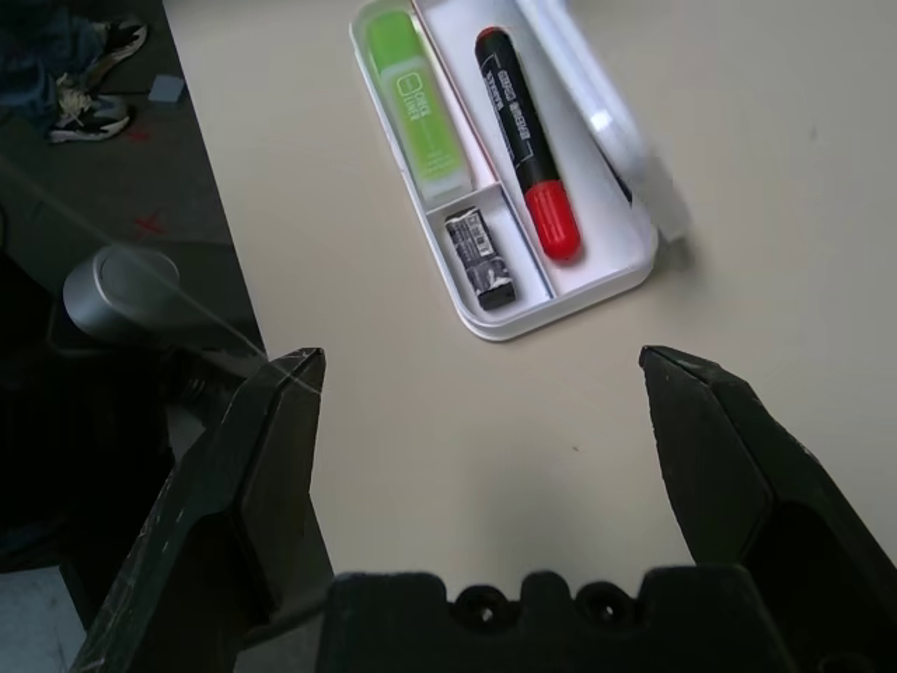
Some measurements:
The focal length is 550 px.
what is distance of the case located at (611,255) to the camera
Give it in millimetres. About 223 mm.
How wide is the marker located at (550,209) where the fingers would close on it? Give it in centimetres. My estimate is 1.7 cm.
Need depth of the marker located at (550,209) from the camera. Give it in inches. The depth is 8.9 in.
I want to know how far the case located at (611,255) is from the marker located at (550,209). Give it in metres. The distance is about 0.031 m.
